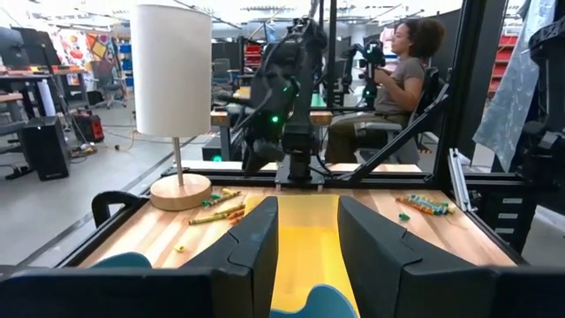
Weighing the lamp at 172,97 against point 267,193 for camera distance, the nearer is the lamp at 172,97.
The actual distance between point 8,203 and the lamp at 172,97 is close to 3.10 m.
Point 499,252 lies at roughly 0.50 m from the camera.
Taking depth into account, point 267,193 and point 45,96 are 4.28 m apart.
